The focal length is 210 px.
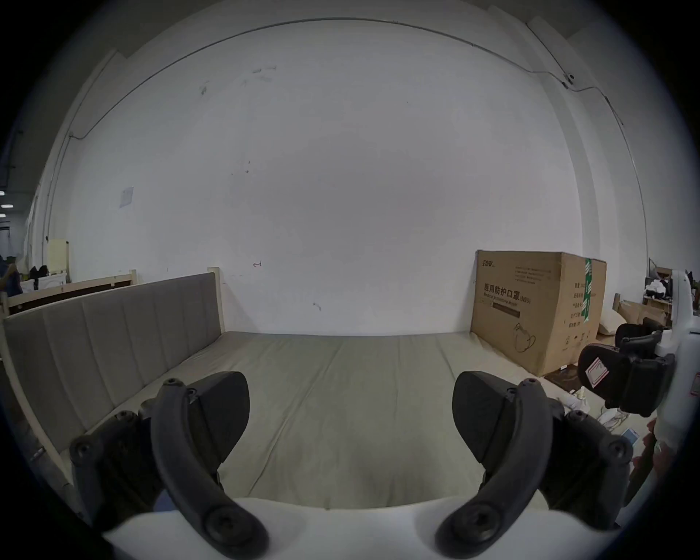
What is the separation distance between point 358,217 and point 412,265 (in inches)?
15.21

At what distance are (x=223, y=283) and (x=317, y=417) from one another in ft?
3.105

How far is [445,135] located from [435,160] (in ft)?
0.700

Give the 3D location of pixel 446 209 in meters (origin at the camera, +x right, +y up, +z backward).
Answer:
(0.544, 0.406, -1.045)

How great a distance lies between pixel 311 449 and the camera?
0.368m

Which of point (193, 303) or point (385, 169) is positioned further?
point (385, 169)

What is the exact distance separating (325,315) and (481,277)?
0.919 m

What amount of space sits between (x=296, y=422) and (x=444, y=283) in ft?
3.286

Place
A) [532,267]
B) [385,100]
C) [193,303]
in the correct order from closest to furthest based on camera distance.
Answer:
[532,267] < [193,303] < [385,100]

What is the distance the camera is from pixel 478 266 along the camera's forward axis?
1.084 m

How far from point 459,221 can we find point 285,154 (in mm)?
1059

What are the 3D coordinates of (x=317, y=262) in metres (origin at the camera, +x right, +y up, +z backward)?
(-0.170, 0.096, -1.069)

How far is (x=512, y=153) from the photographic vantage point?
97.5 centimetres

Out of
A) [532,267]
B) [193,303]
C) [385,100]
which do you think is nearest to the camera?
[532,267]

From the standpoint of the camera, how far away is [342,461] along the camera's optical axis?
0.338 metres

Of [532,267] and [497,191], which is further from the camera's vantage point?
[497,191]

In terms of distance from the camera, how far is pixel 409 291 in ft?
3.605

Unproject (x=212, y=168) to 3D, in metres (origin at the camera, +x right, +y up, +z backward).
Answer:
(-0.855, 0.698, -0.976)

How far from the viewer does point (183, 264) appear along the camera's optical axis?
1.046m

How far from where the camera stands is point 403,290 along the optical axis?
1097mm

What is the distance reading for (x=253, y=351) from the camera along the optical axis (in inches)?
33.75

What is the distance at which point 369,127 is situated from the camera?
969 mm

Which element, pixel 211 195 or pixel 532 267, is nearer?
pixel 532 267
